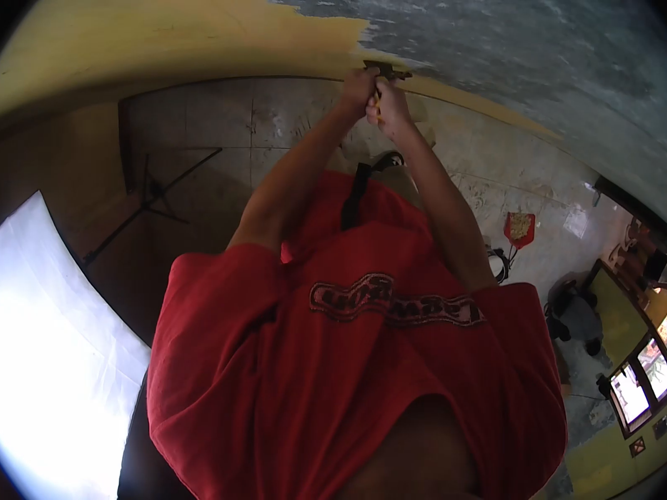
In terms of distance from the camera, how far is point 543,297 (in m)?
1.798

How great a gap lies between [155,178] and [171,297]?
1306mm

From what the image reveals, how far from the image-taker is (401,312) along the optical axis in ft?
0.814

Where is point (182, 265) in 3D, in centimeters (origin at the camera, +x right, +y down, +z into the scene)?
(-17.3, 1.7, 25.9)

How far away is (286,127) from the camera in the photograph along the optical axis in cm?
117.5

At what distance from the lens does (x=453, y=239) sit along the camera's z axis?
1.173 feet

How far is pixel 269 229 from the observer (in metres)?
0.327

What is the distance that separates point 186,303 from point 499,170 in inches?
63.68

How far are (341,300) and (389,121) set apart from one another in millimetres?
317

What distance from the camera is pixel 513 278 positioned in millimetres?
1661

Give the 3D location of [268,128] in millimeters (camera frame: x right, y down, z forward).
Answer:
(-329, -611, 1159)

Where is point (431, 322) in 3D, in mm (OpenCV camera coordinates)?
(95, 70, 229)

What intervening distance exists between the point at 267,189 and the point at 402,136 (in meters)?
0.234

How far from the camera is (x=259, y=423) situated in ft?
0.445

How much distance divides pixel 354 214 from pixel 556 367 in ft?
1.122

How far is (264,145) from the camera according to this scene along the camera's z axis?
1205 millimetres

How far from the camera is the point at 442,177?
0.367m
